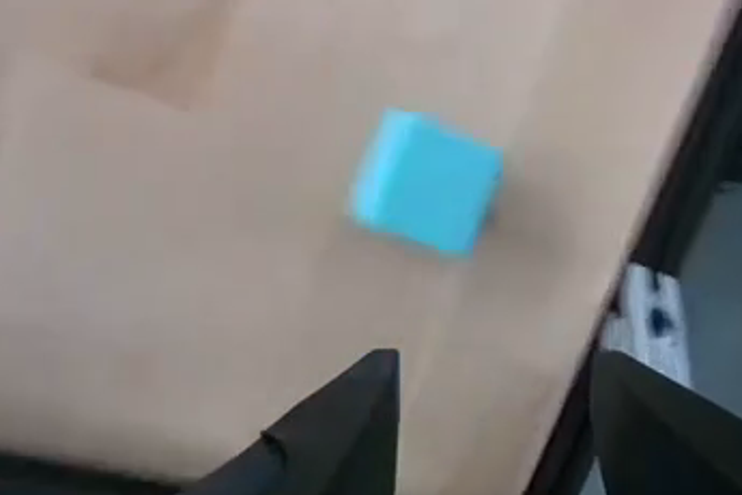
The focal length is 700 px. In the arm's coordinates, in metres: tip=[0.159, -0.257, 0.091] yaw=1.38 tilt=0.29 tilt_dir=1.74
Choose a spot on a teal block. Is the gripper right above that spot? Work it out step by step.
Teal block: at (426, 181)
Where the gripper would land: (381, 240)
Error right in the picture ≈ 0.010 m
Error up in the picture ≈ 0.020 m
Picture right, in the arm's axes = (cos(yaw), sin(yaw)) = (cos(1.38), sin(1.38)) = (0.190, 0.982)
Picture up, in the arm's axes = (-sin(yaw), cos(yaw)) = (-0.982, 0.190)
Move = error right * picture right + error up * picture up = 0.010 * (0.190, 0.982) + 0.020 * (-0.982, 0.190) = (-0.018, 0.014) m
Goal = tip + move = (0.159, -0.257) + (-0.018, 0.014) = (0.141, -0.243) m
Distance to move = sqrt((-0.018)^2 + 0.014^2) = 0.023 m
Lined up (within 0.02 m)? 0.023 >= 0.02, so no
